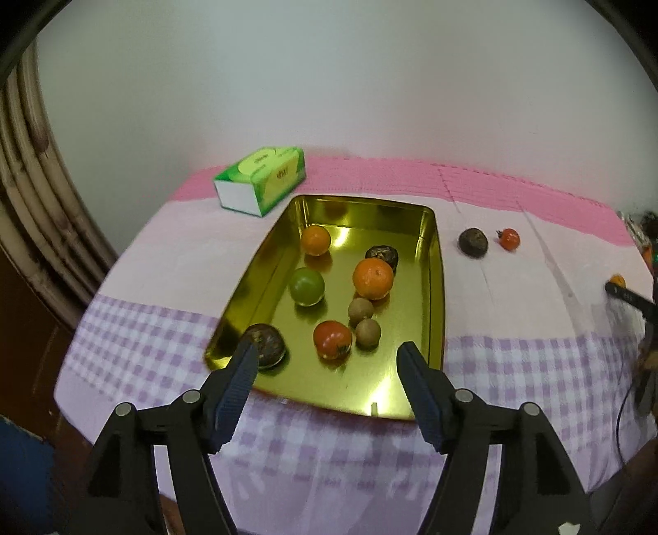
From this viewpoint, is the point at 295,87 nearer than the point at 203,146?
Yes

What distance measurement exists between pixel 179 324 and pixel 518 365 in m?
0.360

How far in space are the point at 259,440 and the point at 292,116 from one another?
1.733 ft

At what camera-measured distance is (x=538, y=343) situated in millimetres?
195

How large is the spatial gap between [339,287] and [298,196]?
12.8 centimetres

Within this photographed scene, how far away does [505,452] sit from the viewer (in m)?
0.052

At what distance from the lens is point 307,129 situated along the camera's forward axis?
451 mm

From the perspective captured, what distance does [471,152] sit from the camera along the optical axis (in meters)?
0.422

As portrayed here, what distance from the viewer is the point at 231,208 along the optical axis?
385 millimetres

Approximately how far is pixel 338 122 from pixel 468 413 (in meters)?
0.513

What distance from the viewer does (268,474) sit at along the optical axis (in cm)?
15.2

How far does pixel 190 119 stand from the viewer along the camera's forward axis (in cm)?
43.9

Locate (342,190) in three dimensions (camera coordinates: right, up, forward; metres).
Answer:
(0.026, 0.148, 0.403)

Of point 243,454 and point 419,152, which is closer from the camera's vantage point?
point 243,454

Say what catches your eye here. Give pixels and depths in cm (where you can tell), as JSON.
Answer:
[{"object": "green tissue box", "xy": [263, 179], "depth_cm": 33.9}, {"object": "green fruit", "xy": [306, 286], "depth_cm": 23.4}, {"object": "gold tray", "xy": [434, 288]}]

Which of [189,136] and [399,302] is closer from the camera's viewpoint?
[399,302]

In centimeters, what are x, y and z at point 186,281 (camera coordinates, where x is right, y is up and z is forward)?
(-18.1, -0.3, 29.1)

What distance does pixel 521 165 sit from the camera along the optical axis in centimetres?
40.3
